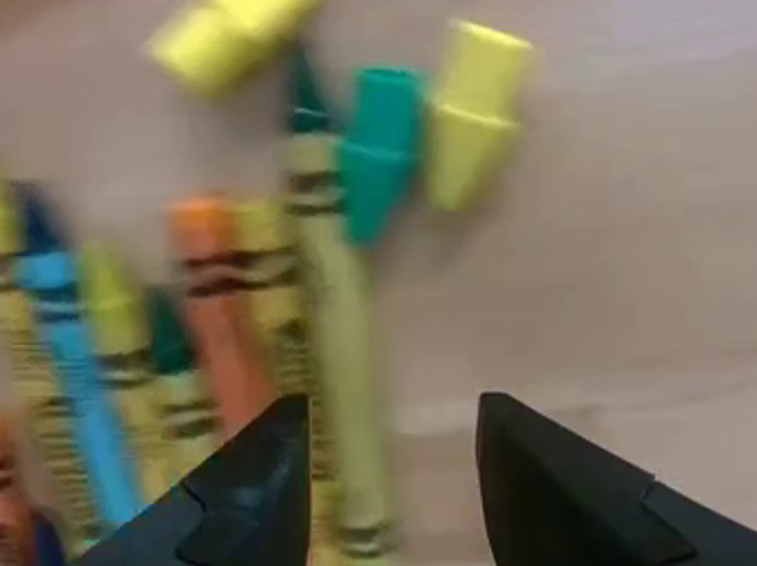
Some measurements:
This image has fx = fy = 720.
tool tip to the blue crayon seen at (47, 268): 6.2 centimeters
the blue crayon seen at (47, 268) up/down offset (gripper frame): 2.2 centimeters up
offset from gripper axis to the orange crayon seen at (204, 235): 3.0 centimeters to the left, 2.8 centimeters up
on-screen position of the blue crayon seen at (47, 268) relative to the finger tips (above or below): above
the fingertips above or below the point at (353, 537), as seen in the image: above
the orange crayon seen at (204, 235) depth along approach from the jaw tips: 0.9 centimeters
